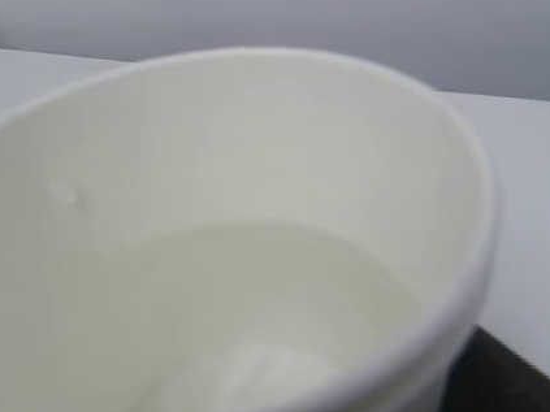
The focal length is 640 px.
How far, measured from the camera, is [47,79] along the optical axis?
33.7cm

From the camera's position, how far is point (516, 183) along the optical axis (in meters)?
0.217

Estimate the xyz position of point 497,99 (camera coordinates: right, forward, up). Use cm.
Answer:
(9.0, 26.4, 4.3)

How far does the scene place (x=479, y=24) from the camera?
28.8 cm

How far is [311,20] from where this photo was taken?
316 mm

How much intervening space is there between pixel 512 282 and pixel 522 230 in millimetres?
23

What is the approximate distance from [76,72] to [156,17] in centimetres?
5.3

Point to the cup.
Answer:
(181,306)

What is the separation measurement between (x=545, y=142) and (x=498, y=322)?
92mm

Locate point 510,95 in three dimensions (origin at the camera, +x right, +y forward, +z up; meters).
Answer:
(0.107, 0.300, 0.051)

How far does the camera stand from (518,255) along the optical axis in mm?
189

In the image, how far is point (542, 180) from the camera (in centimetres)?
21.6

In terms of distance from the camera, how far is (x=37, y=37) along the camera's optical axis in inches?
15.32

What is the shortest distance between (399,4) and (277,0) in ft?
0.197

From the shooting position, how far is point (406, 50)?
1.007 feet
